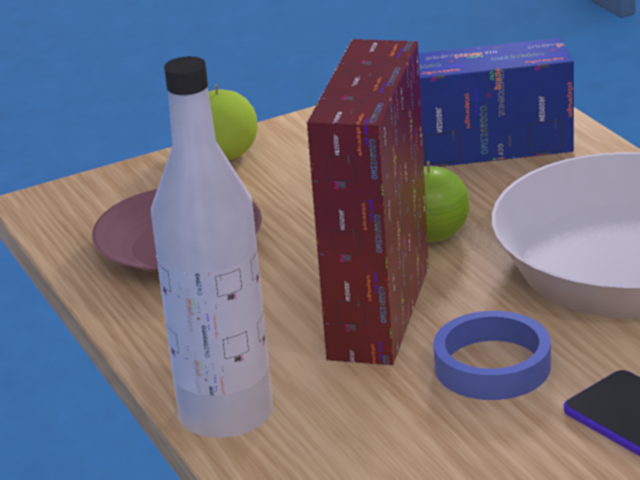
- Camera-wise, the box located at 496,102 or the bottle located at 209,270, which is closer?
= bottle
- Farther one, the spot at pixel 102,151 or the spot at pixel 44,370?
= spot at pixel 102,151
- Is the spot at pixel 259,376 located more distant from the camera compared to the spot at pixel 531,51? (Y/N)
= N
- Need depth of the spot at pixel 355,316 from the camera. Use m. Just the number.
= 1.46
